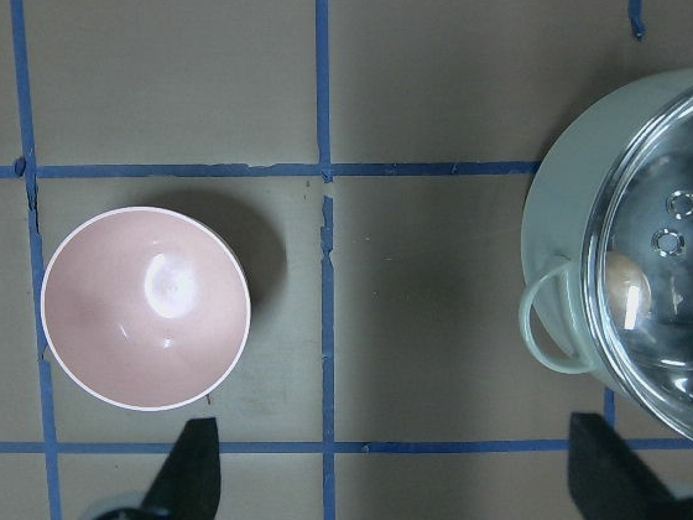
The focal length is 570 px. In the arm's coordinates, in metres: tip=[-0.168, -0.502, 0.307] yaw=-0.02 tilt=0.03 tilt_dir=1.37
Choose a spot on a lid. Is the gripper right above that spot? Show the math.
Lid: pixel (661, 250)
Where the gripper would land: (361, 263)
Offset right in the picture ≈ 0.227 m
Offset up in the picture ≈ 0.011 m
Picture right, in the arm's axes = (cos(yaw), sin(yaw)) = (cos(-0.02), sin(-0.02)) = (1.000, -0.020)
Picture up, in the arm's axes = (-sin(yaw), cos(yaw)) = (0.020, 1.000)
Move = offset right × picture right + offset up × picture up = 0.227 × (1.000, -0.020) + 0.011 × (0.020, 1.000) = (0.227, 0.006) m
Goal = tip + move = (-0.168, -0.502) + (0.227, 0.006) = (0.059, -0.496) m
Distance to move = √(0.227² + 0.006²) = 0.227 m
Lined up (within 0.02 m)? 0.227 ≥ 0.02, so no
